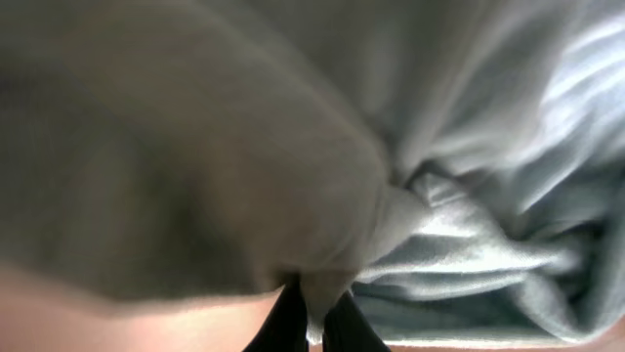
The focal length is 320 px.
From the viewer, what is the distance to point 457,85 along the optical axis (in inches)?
3.47

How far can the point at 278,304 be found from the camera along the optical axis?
7.2cm

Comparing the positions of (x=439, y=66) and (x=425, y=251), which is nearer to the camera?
(x=439, y=66)

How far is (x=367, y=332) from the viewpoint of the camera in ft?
0.199

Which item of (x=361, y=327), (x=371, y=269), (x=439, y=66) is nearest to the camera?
(x=361, y=327)

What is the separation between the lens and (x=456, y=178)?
104 mm

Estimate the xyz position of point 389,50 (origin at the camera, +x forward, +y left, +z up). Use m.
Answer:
(0.076, -0.018, 0.030)

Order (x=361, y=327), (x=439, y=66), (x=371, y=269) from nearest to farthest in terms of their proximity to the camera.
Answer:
(x=361, y=327) < (x=439, y=66) < (x=371, y=269)

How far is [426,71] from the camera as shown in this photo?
83mm

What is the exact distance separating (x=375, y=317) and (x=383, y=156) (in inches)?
2.66

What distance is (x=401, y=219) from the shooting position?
0.103 meters

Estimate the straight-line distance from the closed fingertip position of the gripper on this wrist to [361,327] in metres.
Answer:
0.034

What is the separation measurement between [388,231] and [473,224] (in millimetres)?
32

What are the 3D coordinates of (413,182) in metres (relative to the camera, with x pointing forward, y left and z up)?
(0.101, -0.031, -0.002)

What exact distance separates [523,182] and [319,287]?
80 millimetres

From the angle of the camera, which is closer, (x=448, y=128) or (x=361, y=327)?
(x=361, y=327)

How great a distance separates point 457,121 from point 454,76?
14mm

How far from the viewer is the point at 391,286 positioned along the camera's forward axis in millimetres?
117

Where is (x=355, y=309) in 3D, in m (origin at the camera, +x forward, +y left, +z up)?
(0.070, -0.009, -0.029)

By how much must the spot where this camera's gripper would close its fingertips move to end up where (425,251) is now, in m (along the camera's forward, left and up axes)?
(0.016, -0.040, 0.007)

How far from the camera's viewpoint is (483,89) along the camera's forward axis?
3.60 inches

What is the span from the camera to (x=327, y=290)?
0.264 ft

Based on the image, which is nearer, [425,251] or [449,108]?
[449,108]

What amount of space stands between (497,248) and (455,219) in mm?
23
